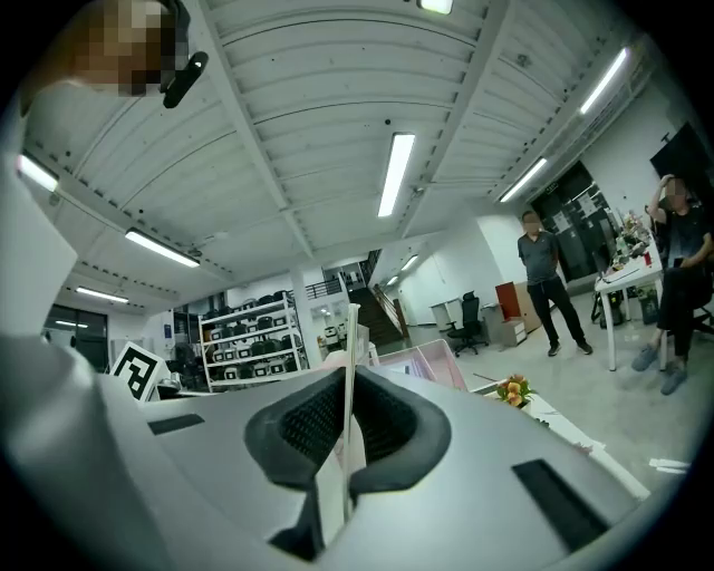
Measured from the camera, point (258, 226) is 2293 millimeters away.
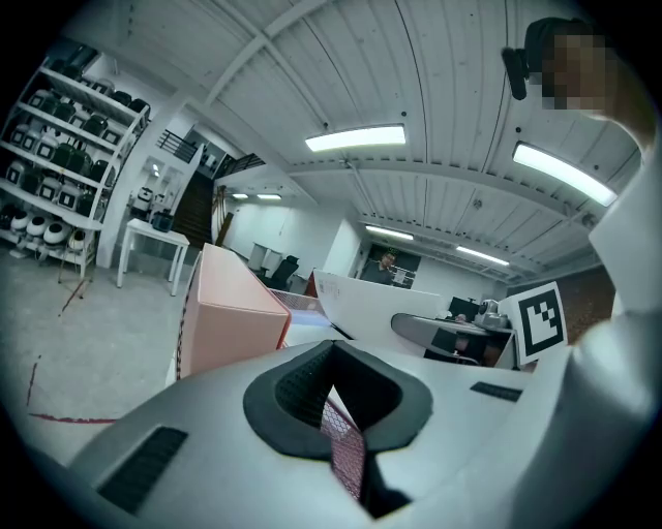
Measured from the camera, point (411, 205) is 2783 millimeters away.
